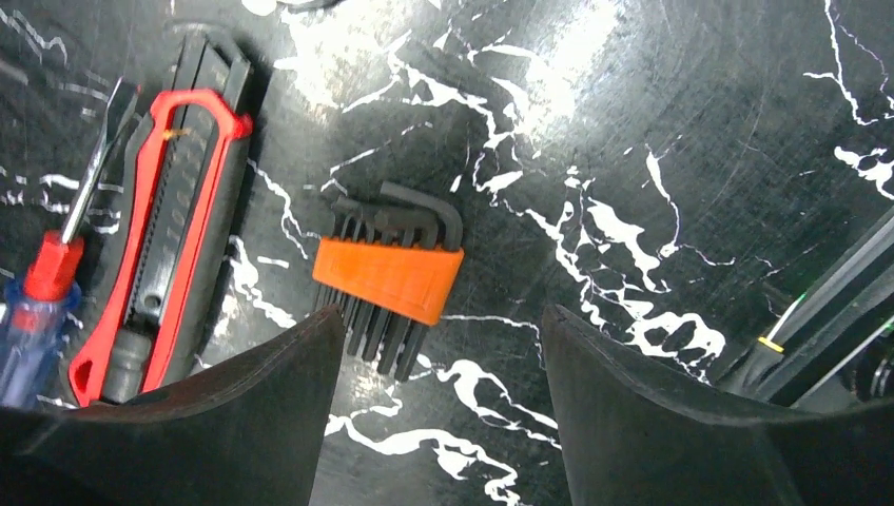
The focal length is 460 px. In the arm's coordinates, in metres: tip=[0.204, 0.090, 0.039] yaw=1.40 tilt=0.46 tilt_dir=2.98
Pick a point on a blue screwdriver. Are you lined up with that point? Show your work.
Blue screwdriver: pixel (42, 299)
Where the gripper would land: (425, 286)
Error right in the picture ≈ -0.131 m
Error up in the picture ≈ 0.000 m
Picture right, in the arm's axes = (cos(yaw), sin(yaw)) = (cos(1.40), sin(1.40)) = (0.170, 0.985)
Picture up, in the arm's axes = (-sin(yaw), cos(yaw)) = (-0.985, 0.170)
Move = error right · picture right + error up · picture up = -0.131 · (0.170, 0.985) + 0.000 · (-0.985, 0.170) = (-0.022, -0.129) m
Target = tip + move = (0.204, 0.090) + (-0.022, -0.129) = (0.182, -0.039) m
Distance to move = √((-0.022)² + (-0.129)²) = 0.131 m
Lined up (within 0.02 m)? 0.131 ≥ 0.02, so no
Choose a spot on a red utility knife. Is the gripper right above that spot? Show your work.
Red utility knife: pixel (168, 241)
Where the gripper would land: (425, 286)
Error right in the picture ≈ -0.086 m
Error up in the picture ≈ 0.019 m
Picture right, in the arm's axes = (cos(yaw), sin(yaw)) = (cos(1.40), sin(1.40)) = (0.170, 0.985)
Picture up, in the arm's axes = (-sin(yaw), cos(yaw)) = (-0.985, 0.170)
Move = error right · picture right + error up · picture up = -0.086 · (0.170, 0.985) + 0.019 · (-0.985, 0.170) = (-0.033, -0.081) m
Target = tip + move = (0.204, 0.090) + (-0.033, -0.081) = (0.171, 0.009) m
Distance to move = √((-0.033)² + (-0.081)²) = 0.087 m
Lined up (within 0.02 m)? 0.087 ≥ 0.02, so no
